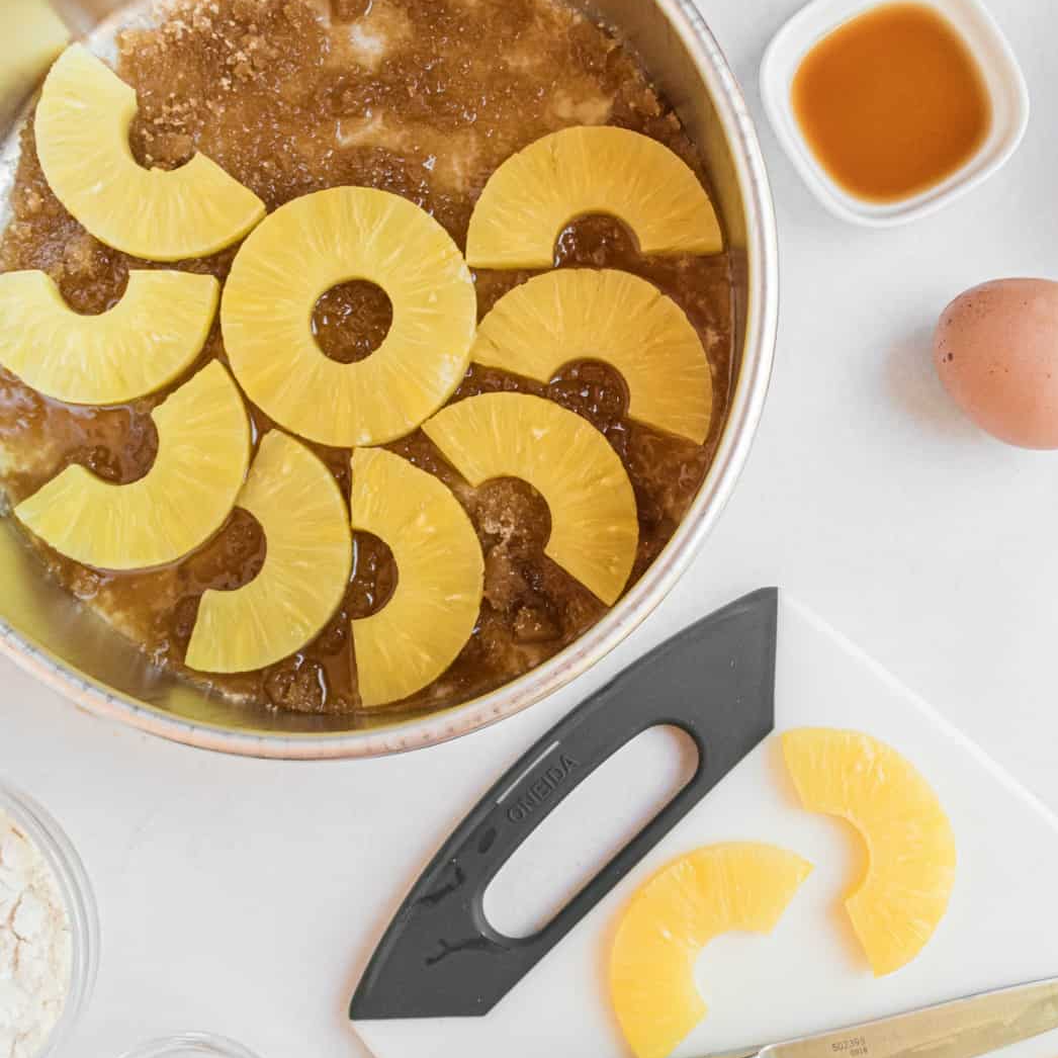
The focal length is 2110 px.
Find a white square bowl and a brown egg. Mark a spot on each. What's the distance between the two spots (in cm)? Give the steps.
White square bowl: at (965, 27), depth ≈ 58.1 cm
Brown egg: at (1036, 361), depth ≈ 56.0 cm
Gap in the image plane ≈ 9.6 cm
Depth gap = 58.1 - 56.0 = 2.1 cm
Straight-line distance = sqrt(gap in the image plane^2 + depth gap^2) = sqrt(9.6^2 + 2.1^2) = 9.8 cm
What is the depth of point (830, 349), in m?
0.594
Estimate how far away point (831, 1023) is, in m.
0.601
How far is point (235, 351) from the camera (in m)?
0.563
